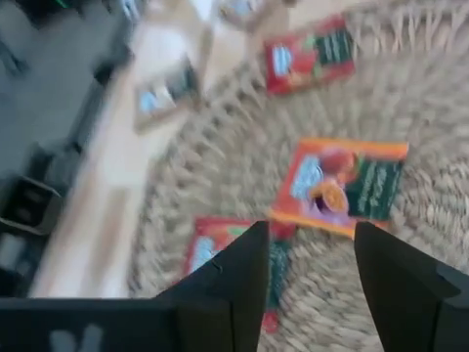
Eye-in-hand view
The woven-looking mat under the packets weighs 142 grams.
Input: What is the remaining forward travel for the fingers to reach the orange tea sachet seen at 341,184?
Output: 3.5 inches.
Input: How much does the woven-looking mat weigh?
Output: The woven-looking mat weighs 142 grams.
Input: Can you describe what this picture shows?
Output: A blurry view past dark gripper fingers shows several small colorful packets, some lying on a round, woven-looking beige mat on a light surface.
Input: Tell me whether the orange tea sachet seen at 341,184 sits left of the fingers. Write 1 for yes and 0 for no.
Output: 0
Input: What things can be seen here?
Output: Colorful packets, a woven-looking mat, dark gripper fingers, a light surface
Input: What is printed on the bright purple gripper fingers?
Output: The gripper fingers are black, not purple, and no print can be made out on them.
